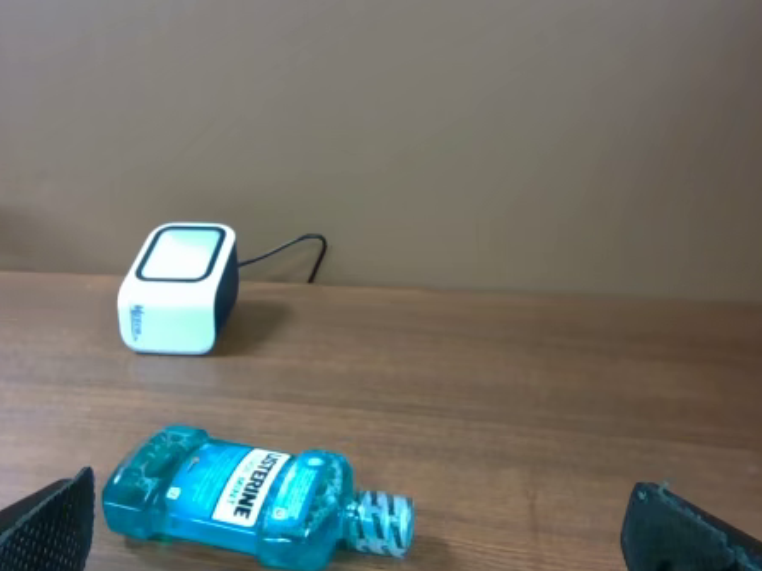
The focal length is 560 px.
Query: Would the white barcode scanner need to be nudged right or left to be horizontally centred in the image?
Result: Right
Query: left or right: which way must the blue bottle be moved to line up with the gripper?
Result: Right
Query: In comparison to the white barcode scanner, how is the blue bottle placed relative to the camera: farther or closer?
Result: Closer
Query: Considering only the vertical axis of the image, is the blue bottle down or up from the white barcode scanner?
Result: Down
